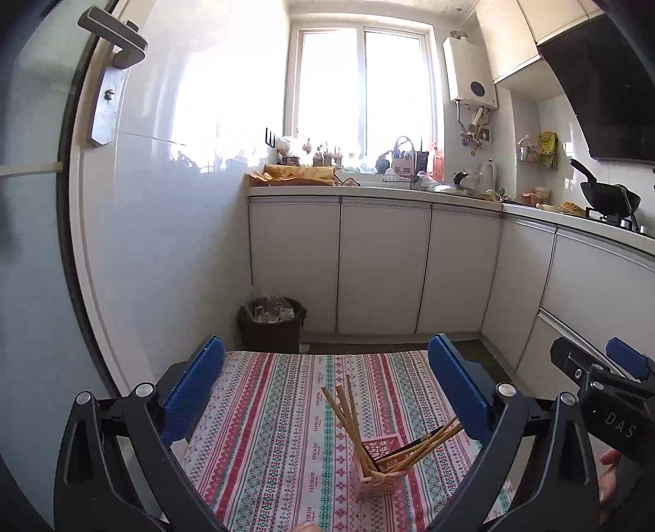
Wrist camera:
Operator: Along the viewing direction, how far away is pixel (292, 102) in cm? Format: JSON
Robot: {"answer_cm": 147.5}
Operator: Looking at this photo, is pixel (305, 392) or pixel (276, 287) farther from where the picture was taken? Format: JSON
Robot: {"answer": "pixel (276, 287)"}
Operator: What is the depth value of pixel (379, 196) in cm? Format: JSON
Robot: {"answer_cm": 101.0}
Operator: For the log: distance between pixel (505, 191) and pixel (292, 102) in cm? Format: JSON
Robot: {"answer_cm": 154.2}
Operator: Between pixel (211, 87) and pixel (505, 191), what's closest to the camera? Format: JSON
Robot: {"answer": "pixel (211, 87)"}
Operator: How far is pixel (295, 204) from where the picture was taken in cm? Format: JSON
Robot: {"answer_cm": 103.4}
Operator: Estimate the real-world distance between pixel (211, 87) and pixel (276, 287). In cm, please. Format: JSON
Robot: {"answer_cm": 87.4}
